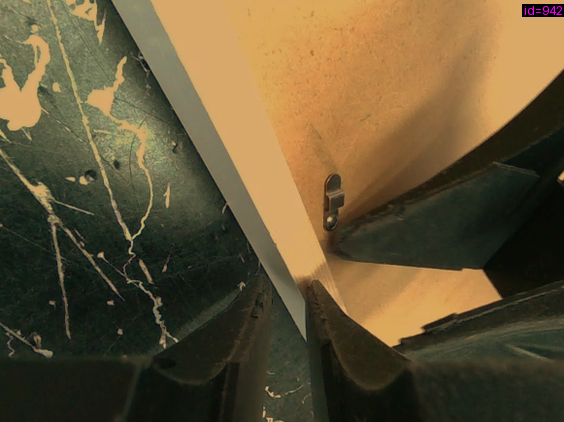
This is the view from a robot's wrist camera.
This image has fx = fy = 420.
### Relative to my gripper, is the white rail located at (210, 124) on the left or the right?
left

